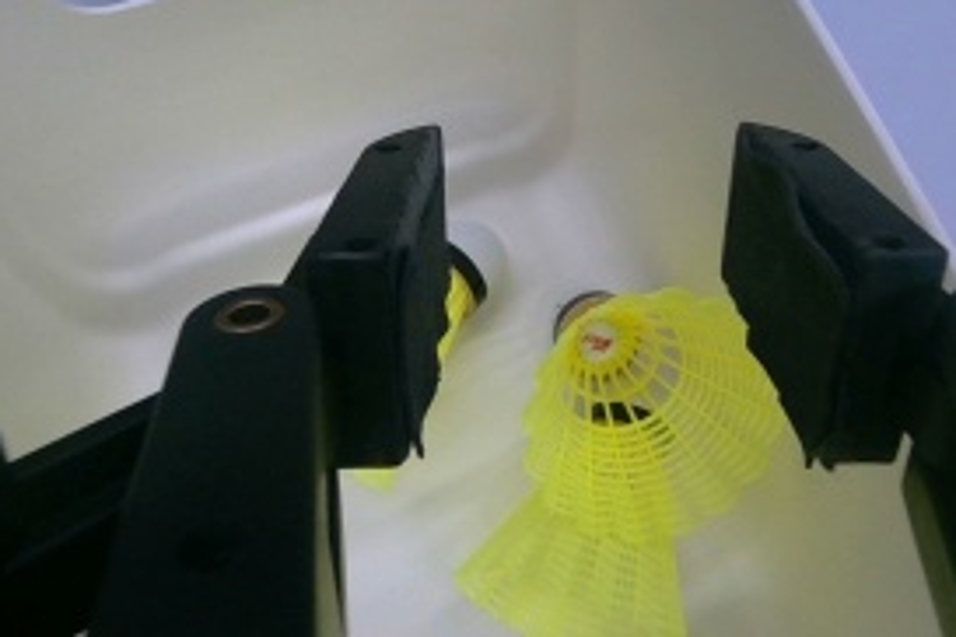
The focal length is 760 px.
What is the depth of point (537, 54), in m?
0.247
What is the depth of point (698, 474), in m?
0.237
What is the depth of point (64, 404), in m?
0.228
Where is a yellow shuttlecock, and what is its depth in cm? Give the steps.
Location: (653, 414)
Endpoints: (654, 292), (654, 537)
Size in pixels = 537 - 292 = 245 px
Actual size: about 7.6 cm
Depth = focal length * actual size / size in pixels = 760 * 7.6 / 245 = 23.6 cm
